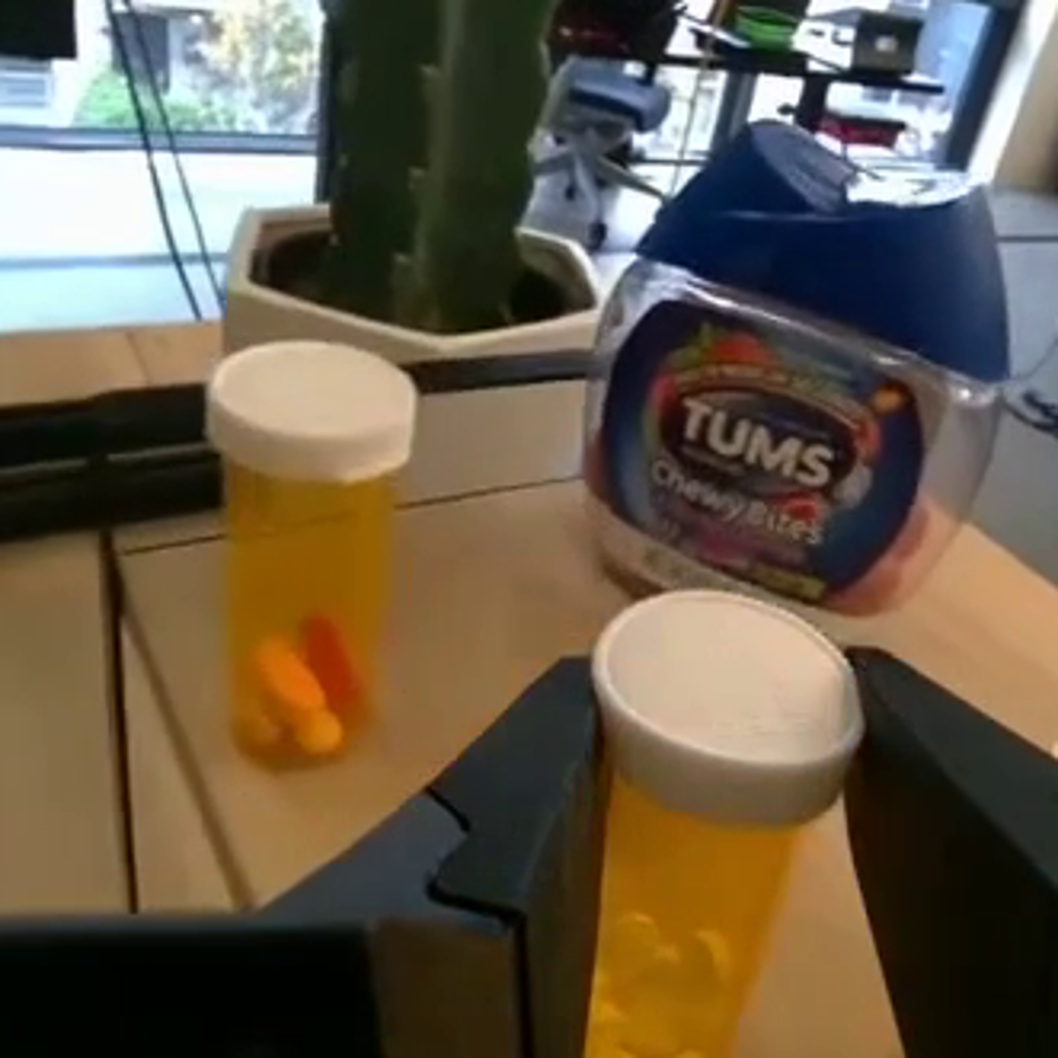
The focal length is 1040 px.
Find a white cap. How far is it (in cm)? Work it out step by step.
Pixel: (727, 692)
Edge pixels: (602, 707), (858, 707)
Apparent size = 858 − 602 = 256 px
Real size ≈ 2.3 cm
Distance = focal length × real size ÷ apparent size = 1040 × 2.3 ÷ 256 = 9.3 cm
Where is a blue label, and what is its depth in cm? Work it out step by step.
Pixel: (762, 433)
Edge pixels: (605, 400), (911, 502)
Apparent size = √((911 − 605)² + (502 − 400)²) = 323 px
Real size ≈ 6.1 cm
Distance = focal length × real size ÷ apparent size = 1040 × 6.1 ÷ 323 = 19.6 cm
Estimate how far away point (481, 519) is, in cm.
22.9
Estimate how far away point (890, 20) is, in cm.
251.8
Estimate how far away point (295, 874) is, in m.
0.147
